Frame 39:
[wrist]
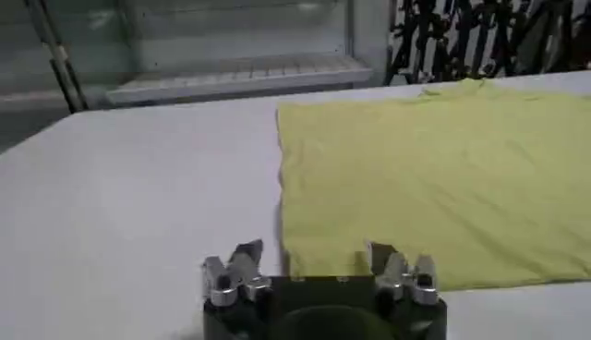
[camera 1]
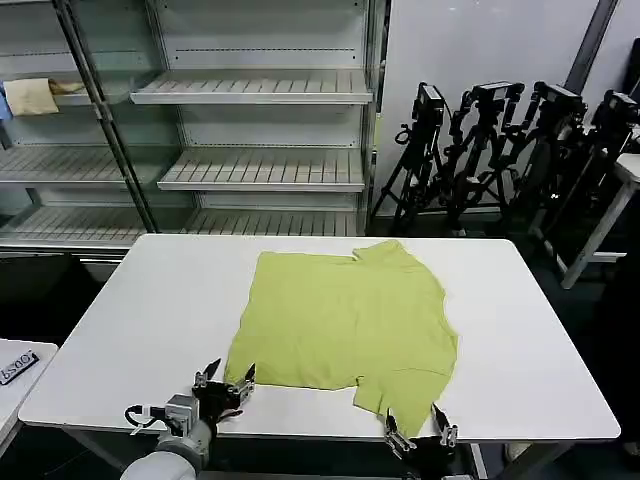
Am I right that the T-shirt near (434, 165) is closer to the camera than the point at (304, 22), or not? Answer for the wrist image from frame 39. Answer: yes
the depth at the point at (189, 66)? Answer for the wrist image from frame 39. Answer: around 126.0 cm
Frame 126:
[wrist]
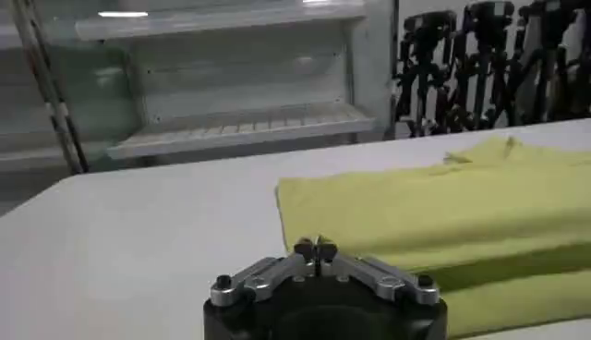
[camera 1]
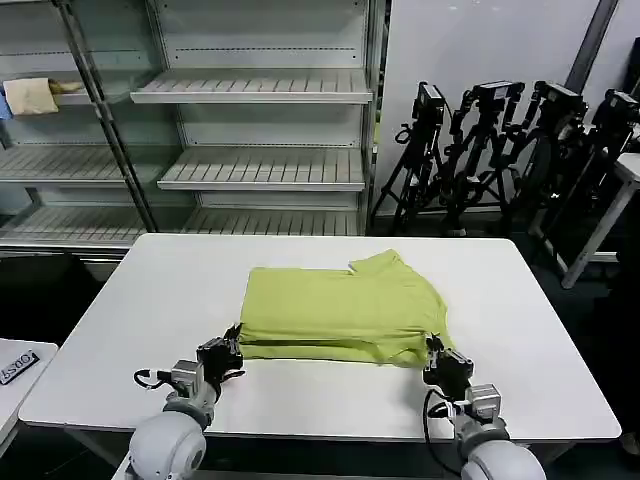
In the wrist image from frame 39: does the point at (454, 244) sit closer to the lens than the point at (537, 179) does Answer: yes
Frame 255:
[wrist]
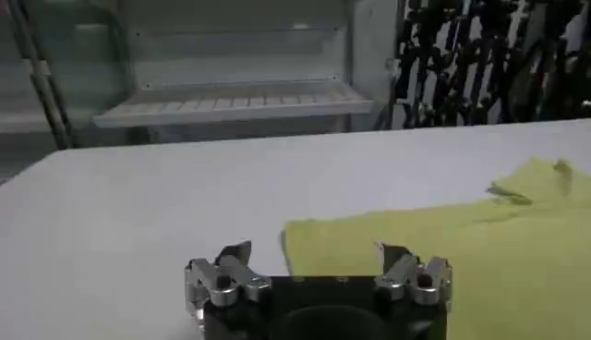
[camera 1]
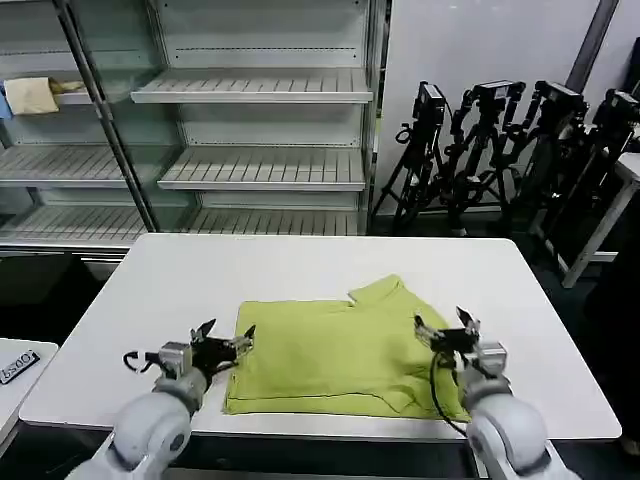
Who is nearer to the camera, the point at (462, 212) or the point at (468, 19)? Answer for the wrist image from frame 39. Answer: the point at (462, 212)
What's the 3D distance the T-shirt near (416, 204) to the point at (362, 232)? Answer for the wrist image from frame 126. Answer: around 8.8 cm
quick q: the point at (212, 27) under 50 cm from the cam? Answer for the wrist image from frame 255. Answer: no
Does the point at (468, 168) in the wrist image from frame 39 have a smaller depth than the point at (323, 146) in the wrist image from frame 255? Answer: yes
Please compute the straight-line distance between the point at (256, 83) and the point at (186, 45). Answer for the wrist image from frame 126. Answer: around 31.4 cm
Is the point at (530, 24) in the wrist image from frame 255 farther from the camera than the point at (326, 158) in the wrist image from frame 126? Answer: yes
